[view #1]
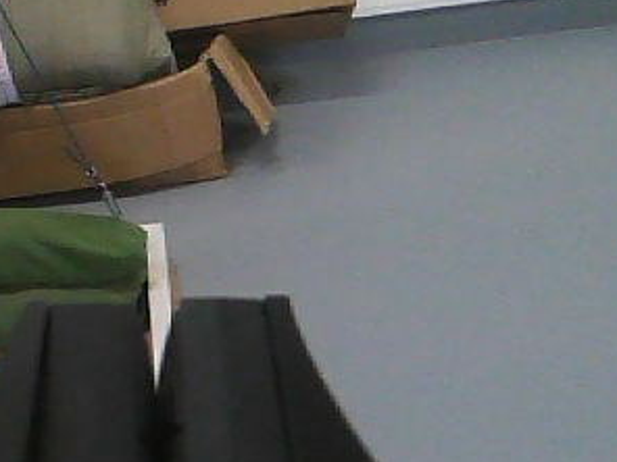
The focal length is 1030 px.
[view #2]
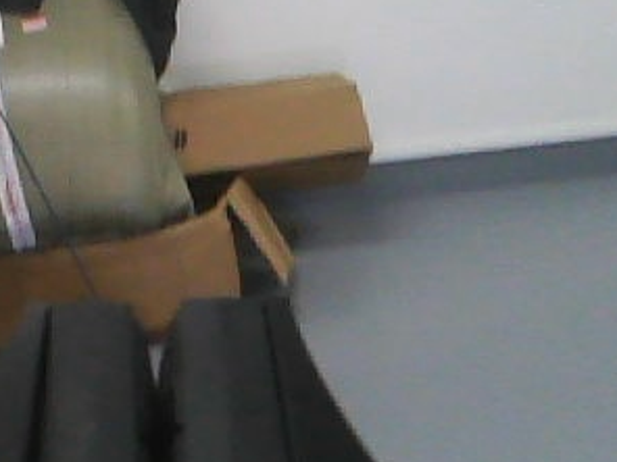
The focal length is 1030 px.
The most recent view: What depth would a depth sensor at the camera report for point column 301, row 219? Looks like 257cm.
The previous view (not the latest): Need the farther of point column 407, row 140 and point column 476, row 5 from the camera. Point column 476, row 5 is further away.
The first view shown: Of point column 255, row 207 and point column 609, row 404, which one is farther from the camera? I'd go with point column 255, row 207.
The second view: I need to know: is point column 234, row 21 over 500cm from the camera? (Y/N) N
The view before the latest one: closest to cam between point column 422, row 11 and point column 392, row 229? Point column 392, row 229 is the nearer one.
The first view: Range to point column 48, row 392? Roughly 10cm from the viewpoint.
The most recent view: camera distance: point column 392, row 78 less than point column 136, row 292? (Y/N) N
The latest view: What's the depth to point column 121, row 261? Looks like 194cm.
